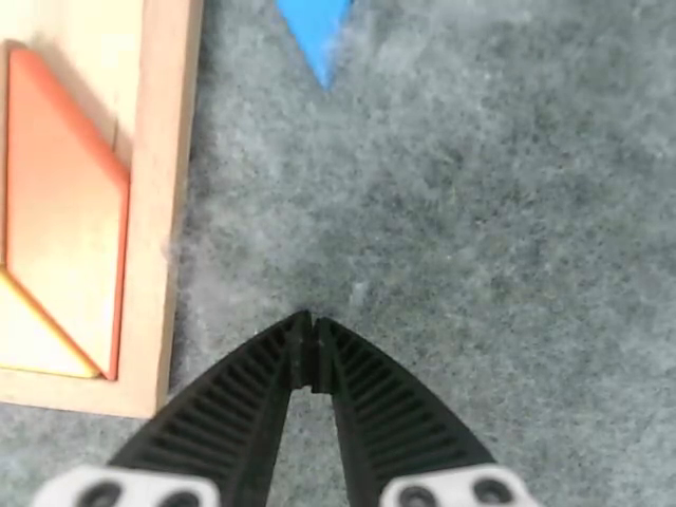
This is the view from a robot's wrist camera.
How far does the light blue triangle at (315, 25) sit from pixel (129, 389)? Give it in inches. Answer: Roughly 3.8 in.
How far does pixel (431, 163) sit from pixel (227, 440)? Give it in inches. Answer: Roughly 3.0 in.
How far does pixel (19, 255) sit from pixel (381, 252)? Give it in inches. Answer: Roughly 3.3 in.
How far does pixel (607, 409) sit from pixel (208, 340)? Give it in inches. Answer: Roughly 4.4 in.
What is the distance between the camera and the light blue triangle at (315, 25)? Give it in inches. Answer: 4.0 in from the camera.
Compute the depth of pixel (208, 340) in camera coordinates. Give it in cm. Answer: About 12.4 cm.
